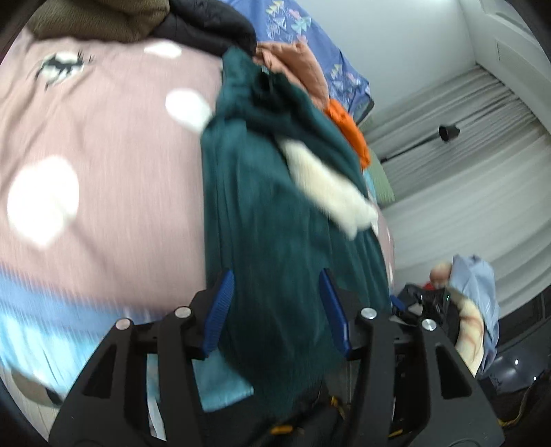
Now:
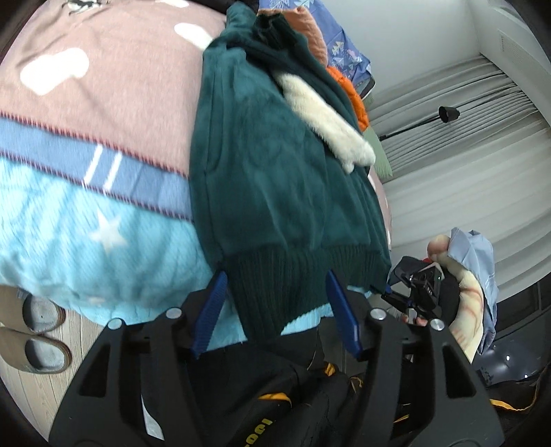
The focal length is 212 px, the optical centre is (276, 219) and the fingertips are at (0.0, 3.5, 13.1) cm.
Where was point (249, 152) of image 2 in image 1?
[259, 270]
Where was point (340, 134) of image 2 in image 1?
[343, 206]
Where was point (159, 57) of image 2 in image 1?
[154, 166]
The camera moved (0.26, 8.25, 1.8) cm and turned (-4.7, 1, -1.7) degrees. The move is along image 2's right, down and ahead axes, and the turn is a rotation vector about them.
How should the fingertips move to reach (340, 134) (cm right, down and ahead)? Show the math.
Match in image 1: (343, 206)
Lens distortion: too large to triangulate
Depth by eye: about 27.9 cm
Right of the camera: about 9.3 cm
Down from the camera: about -12.2 cm
From the fingertips = (right, down, depth) - fingertips = (9.3, -12.2, 27.9) - (0.0, 3.5, 13.1) = (9.3, -15.7, 14.8) cm
Between the fingers? no
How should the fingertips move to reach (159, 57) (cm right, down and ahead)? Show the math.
Match in image 1: (154, 166)
Lens distortion: too large to triangulate
Depth by eye: about 11.9 cm
Right of the camera: about -9.9 cm
Down from the camera: about -13.8 cm
From the fingertips = (right, down, depth) - fingertips = (-9.9, -13.8, 11.9) - (0.0, 3.5, 13.1) = (-9.9, -17.3, -1.2) cm
Between the fingers? no
